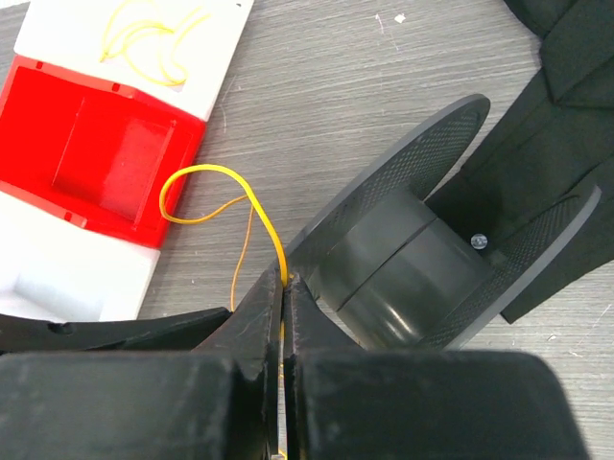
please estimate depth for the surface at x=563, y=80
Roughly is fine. I'd say 31 centimeters.
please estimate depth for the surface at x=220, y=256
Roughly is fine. I'd say 38 centimeters.
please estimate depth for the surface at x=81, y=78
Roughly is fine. I'd say 34 centimeters.
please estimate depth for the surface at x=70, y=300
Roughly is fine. I'd say 41 centimeters.
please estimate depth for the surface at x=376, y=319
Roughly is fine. I'd say 20 centimeters.
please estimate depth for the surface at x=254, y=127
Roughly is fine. I'd say 38 centimeters.
